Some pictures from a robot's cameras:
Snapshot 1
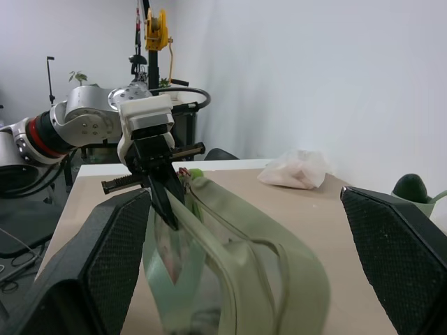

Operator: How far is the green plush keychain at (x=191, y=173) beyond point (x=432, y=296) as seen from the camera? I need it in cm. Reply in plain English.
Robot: 23.5 cm more distance.
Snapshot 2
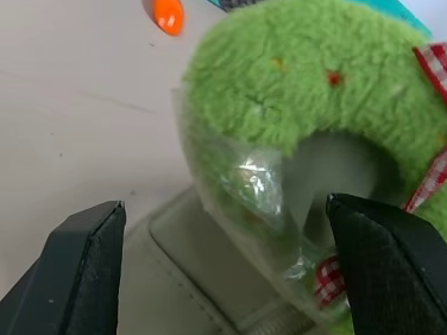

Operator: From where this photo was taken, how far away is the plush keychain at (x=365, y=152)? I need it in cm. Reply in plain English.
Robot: Somewhere near 10.7 cm.
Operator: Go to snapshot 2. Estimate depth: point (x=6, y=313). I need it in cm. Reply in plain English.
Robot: The camera is 6.3 cm from point (x=6, y=313).
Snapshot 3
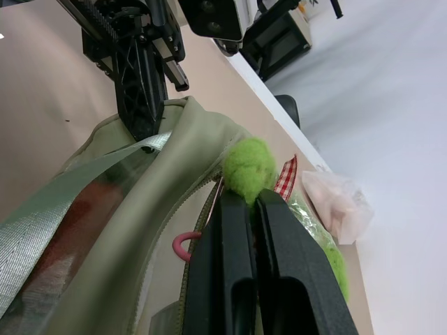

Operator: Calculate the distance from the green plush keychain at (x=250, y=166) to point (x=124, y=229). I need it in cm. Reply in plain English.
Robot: Roughly 4.5 cm.
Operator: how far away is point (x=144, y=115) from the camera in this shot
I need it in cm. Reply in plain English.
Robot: It's roughly 15.0 cm from the lens.
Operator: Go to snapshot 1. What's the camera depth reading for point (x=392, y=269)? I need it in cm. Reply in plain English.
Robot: Around 7.3 cm.
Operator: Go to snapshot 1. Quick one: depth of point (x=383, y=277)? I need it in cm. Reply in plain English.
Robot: I'd say 7.7 cm.
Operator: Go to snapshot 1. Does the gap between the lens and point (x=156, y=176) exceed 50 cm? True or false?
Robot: False.
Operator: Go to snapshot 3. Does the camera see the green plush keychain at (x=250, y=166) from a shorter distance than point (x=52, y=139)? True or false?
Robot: True.
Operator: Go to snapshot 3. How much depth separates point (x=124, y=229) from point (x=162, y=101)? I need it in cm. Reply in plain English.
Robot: Depth difference is 7.1 cm.
